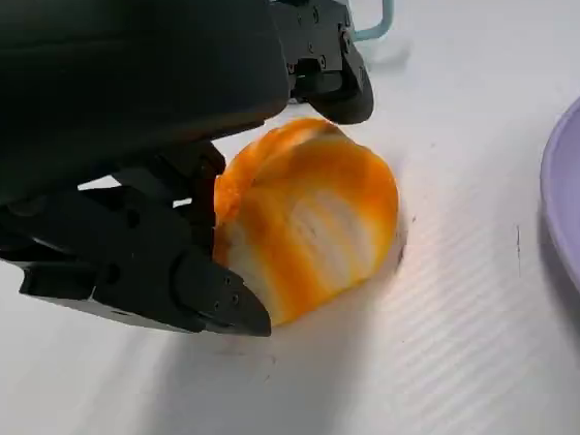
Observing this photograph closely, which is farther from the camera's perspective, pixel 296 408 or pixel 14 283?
pixel 14 283

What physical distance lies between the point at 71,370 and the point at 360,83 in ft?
0.580

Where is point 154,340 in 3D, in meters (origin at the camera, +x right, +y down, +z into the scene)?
(-0.060, 0.054, 0.180)

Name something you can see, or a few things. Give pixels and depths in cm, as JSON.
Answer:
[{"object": "orange-and-white glazed bread roll", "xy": [309, 217], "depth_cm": 14.5}]

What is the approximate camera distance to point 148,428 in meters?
0.150

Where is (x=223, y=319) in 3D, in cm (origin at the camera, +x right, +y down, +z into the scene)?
(-1.9, 2.9, 11.5)

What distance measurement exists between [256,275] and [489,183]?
116 mm

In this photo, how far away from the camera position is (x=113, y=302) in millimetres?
88

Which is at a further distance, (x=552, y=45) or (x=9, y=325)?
(x=552, y=45)

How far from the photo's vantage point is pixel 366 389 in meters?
0.137

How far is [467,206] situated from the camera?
0.587ft

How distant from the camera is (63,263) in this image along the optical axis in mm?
85

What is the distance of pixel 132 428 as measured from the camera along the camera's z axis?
0.152 metres

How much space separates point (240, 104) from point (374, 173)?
84 millimetres

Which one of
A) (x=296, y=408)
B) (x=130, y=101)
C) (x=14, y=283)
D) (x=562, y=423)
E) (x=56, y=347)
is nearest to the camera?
(x=130, y=101)

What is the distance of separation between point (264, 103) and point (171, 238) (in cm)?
4.1

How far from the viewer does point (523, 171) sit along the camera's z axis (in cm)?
18.3

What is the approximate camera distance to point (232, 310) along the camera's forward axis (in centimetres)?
11.9
